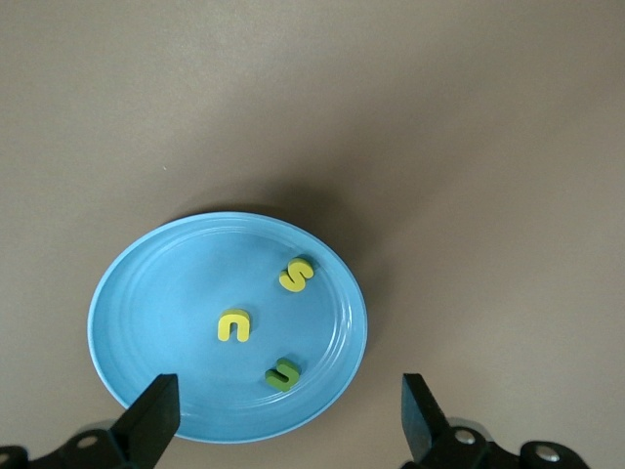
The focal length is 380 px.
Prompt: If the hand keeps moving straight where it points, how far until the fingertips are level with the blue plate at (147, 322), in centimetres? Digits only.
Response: 11.4

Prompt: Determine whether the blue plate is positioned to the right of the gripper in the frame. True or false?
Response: False

